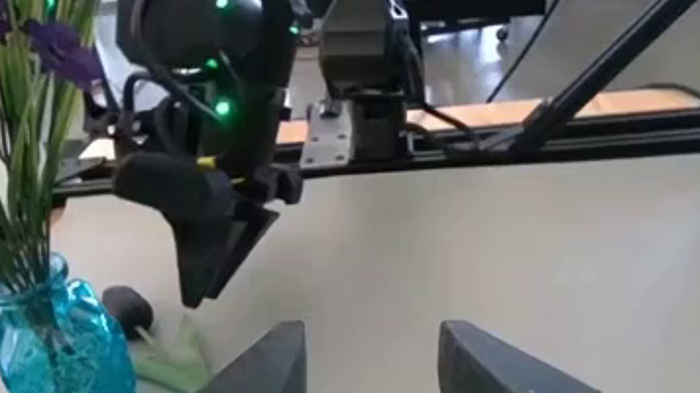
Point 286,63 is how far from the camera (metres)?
Approximately 0.412 metres
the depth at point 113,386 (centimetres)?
Approximately 36.1 centimetres
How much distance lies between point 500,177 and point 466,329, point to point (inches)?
Approximately 21.1 inches
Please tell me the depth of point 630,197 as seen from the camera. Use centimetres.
Approximately 57.0 centimetres
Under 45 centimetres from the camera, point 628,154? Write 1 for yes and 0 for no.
0
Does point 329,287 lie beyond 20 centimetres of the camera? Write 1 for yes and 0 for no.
1
